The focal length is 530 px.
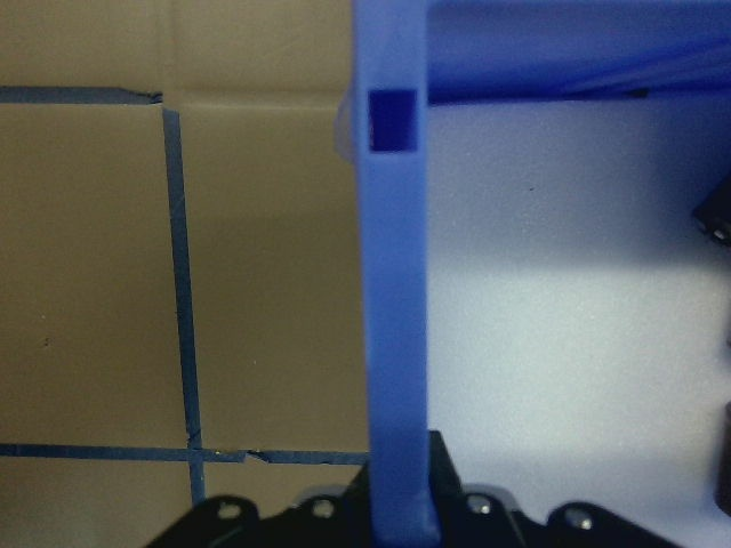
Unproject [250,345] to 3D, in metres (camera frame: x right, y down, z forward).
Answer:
(-0.079, 0.048, 0.351)

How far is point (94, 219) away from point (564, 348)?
0.986 ft

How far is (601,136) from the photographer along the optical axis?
278mm

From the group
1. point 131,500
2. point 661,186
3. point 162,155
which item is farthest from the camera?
point 131,500

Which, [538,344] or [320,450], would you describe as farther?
[320,450]

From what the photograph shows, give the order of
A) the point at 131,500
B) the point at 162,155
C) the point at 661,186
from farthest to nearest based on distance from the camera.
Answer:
the point at 131,500 > the point at 162,155 > the point at 661,186

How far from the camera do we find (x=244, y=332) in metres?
0.350

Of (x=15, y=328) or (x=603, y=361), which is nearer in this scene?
(x=603, y=361)

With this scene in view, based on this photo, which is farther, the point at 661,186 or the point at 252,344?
the point at 252,344

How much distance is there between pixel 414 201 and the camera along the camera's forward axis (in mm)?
91

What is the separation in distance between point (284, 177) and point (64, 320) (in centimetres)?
17.7

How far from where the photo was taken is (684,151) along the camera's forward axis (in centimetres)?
27.9

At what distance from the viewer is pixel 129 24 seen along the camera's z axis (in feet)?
1.024

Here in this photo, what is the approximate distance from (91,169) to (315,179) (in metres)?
0.140

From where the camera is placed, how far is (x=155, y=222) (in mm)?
336

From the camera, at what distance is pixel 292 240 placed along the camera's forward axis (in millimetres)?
336

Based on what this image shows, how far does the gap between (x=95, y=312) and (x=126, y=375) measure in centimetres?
4.7

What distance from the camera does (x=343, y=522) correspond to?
10.6 centimetres

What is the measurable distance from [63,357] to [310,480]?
188 millimetres

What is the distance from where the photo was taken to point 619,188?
28.5cm

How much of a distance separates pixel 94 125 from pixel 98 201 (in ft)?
0.154

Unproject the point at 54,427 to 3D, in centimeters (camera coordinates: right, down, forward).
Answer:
(-22.1, 10.8, 36.8)

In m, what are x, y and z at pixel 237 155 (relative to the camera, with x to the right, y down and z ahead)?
(-0.082, -0.073, 0.326)
